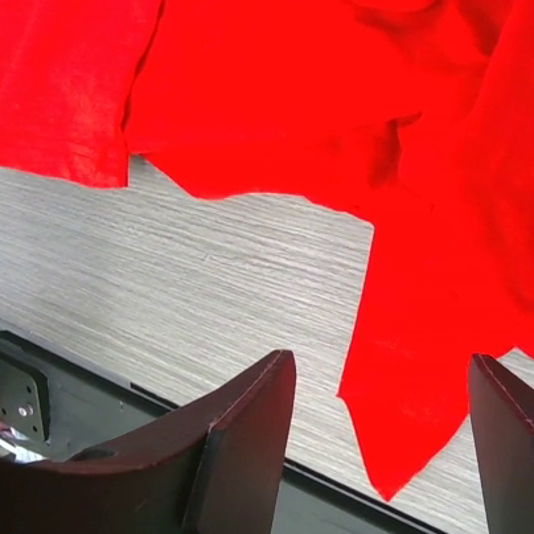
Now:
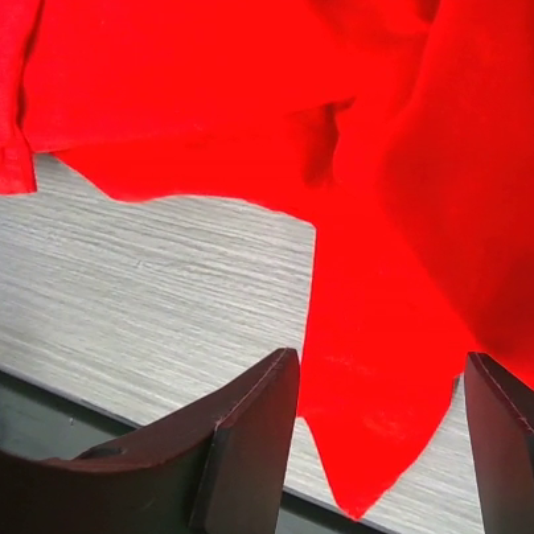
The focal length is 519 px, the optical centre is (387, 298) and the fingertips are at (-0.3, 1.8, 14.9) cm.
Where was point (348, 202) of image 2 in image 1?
[405, 203]
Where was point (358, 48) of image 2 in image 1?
[426, 73]
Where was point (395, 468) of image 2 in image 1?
[425, 454]
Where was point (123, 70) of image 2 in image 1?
[219, 86]
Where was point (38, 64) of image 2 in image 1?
[146, 78]
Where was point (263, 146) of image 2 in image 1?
[335, 152]
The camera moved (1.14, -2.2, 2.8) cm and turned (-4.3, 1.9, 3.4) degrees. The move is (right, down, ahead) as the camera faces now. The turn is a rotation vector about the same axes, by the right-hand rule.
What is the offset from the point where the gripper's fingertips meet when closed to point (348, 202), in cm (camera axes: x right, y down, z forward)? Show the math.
Same point in image 1: (405, 203)
Lens distortion: small
Without the rotation = (405, 203) rotated by (4.3, -1.9, -3.4) degrees = (381, 162)
Shift in y = 162 - 202 = -40 px
Pixels from centre = 162 - 298 = -136 px
Depth = (focal length · move down - pixels from centre · move ahead) / shift = (519 · (-2.2) - (-136) · 2.8) / (-40) = (-1141.8 - (-380.8)) / (-40) = -761 / (-40) = 19.0 cm
Right of the camera = (x - centre x) · depth / focal length = (348 - 387) · 19.0 / 519 = -1.4 cm
Down from the camera = (y - centre y) · depth / focal length = (202 - 298) · 19.0 / 519 = -3.5 cm
Offset = (right, down, depth) - fingertips = (-1.4, -3.5, 19.0) - (-0.3, 1.8, 14.9) = (-1.1, -5.3, 4.1) cm
Between the fingers? no
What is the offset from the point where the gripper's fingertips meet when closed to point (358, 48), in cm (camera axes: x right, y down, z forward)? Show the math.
Same point in image 1: (426, 73)
Lens distortion: small
Without the rotation = (426, 73) rotated by (4.3, -1.9, -3.4) degrees = (395, 24)
Shift in x = 395 - 358 = 37 px
Pixels from centre = 395 - 387 = 8 px
Depth = (focal length · move right - pixels from centre · move ahead) / shift = (519 · 1.14 - 8 · 2.8) / 37 = (591.66 - 22.4) / 37 = 569.26 / 37 = 15.4 cm
Right of the camera = (x - centre x) · depth / focal length = (358 - 387) · 15.4 / 519 = -0.9 cm
Down from the camera = (y - centre y) · depth / focal length = (48 - 298) · 15.4 / 519 = -7.4 cm
Offset = (right, down, depth) - fingertips = (-0.9, -7.4, 15.4) - (-0.3, 1.8, 14.9) = (-0.6, -9.2, 0.5) cm
Between the fingers? no
